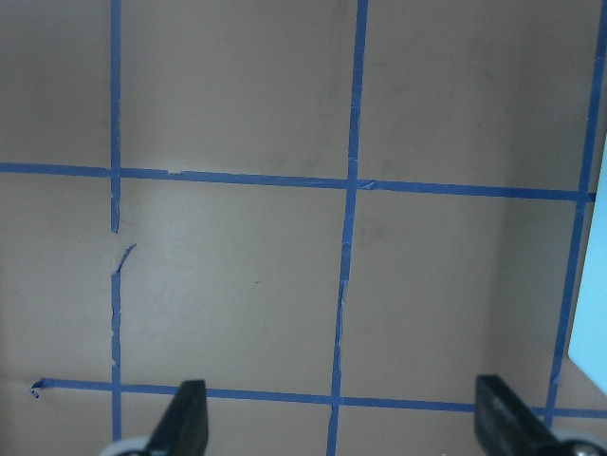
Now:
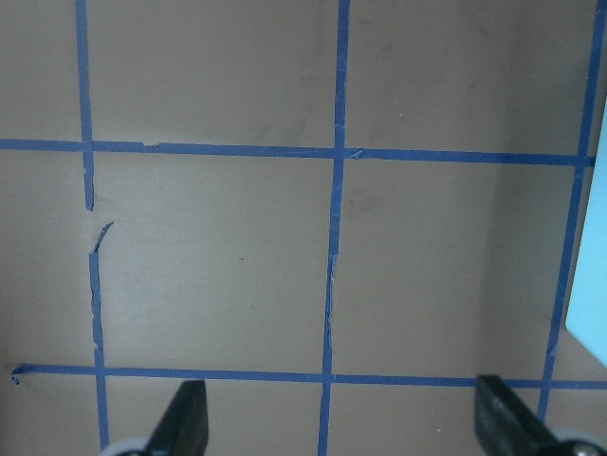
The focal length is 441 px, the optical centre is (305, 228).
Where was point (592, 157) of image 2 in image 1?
[592, 193]
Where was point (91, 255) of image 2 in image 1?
[113, 275]
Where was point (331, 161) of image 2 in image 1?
[344, 191]
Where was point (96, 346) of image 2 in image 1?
[113, 362]
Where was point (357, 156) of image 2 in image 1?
[368, 187]
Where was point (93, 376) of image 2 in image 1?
[109, 392]
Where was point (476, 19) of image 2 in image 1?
[483, 63]
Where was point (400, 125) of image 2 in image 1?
[410, 160]
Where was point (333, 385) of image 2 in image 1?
[341, 407]
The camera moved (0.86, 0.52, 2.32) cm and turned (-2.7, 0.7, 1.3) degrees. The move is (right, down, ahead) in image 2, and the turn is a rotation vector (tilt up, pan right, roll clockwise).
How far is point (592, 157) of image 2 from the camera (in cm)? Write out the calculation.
In image 1: (592, 193)
Lens distortion: small
With the camera's turn undone = (592, 193) rotated by (2.7, -0.7, -1.3) degrees = (585, 166)
Disparity in y = 166 - 157 = 9 px, too small to triangulate
Depth by eye ≈ 43.0 cm
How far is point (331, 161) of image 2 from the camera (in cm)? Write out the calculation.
In image 1: (344, 191)
Lens distortion: small
With the camera's turn undone = (344, 191) rotated by (2.7, -0.7, -1.3) degrees = (338, 169)
Disparity in y = 169 - 161 = 8 px, too small to triangulate
Depth by eye ≈ 43.3 cm
